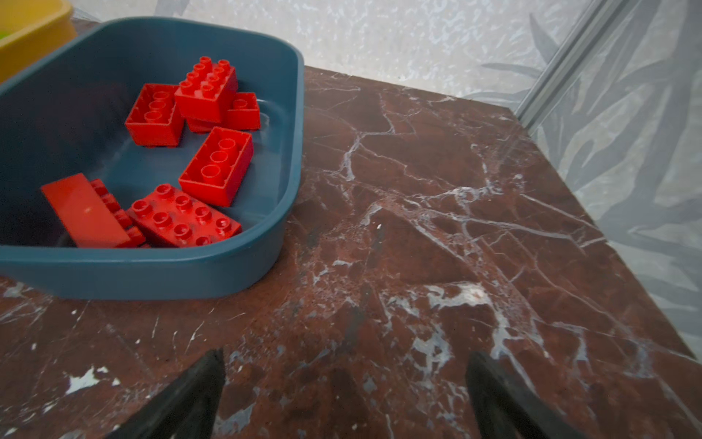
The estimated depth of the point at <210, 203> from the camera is 7.2 in.
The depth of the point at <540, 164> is 12.7 in.
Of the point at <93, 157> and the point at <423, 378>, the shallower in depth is the point at <423, 378>.
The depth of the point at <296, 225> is 7.8 in.
